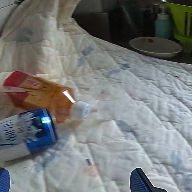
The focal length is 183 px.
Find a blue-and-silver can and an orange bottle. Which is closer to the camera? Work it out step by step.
Blue-and-silver can: at (18, 135), depth ≈ 25.4 cm
Orange bottle: at (42, 97), depth ≈ 31.1 cm
Compare the depths: 25.4 < 31.1
Answer: blue-and-silver can
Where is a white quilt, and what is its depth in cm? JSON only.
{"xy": [98, 138], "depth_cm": 29.3}
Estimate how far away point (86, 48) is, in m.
0.50
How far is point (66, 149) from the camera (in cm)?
28.6
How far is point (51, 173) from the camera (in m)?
0.26
